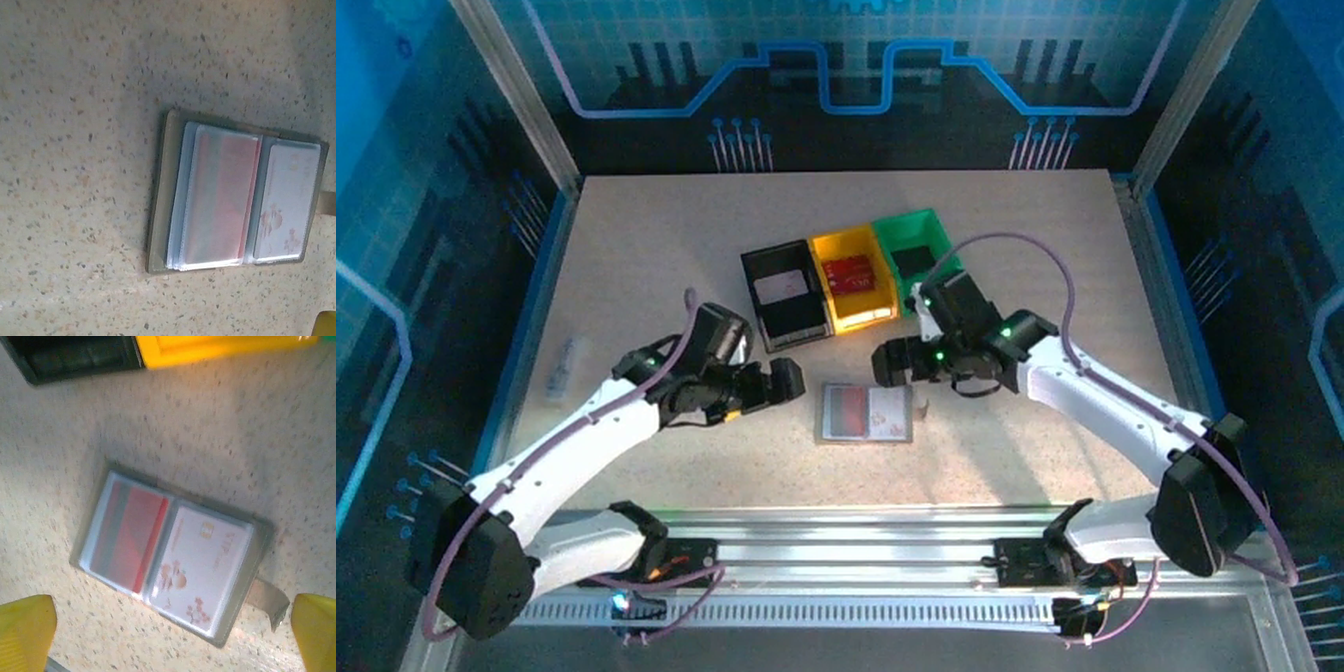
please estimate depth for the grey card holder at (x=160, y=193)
20.5 centimetres
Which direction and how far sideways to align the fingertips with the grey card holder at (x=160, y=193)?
right: 0.9 centimetres
